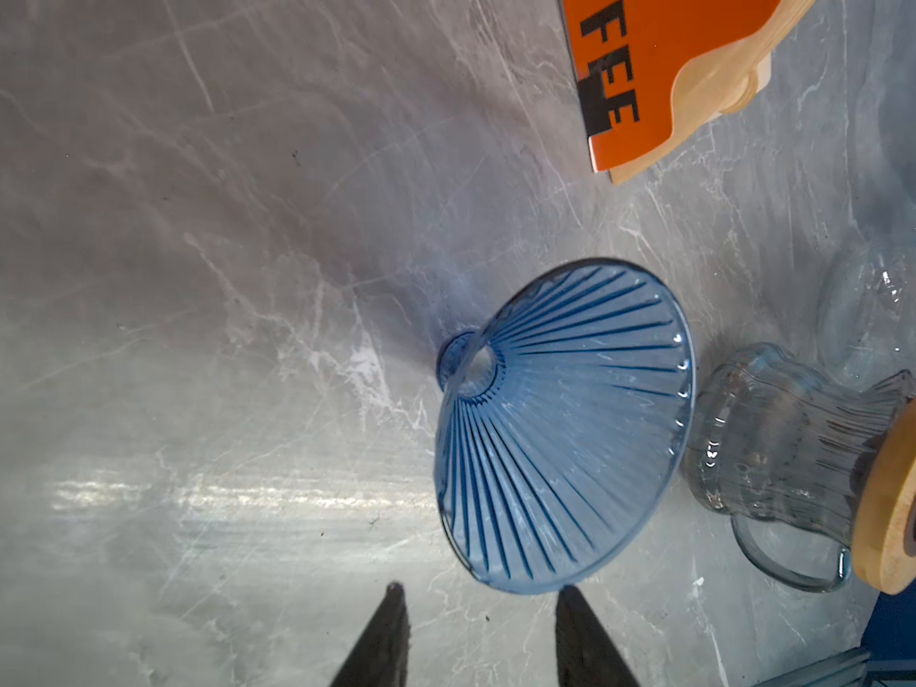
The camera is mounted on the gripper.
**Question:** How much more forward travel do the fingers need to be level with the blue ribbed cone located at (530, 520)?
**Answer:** Approximately 0.043 m

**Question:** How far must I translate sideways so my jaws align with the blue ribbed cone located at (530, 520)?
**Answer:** Right 0.017 m

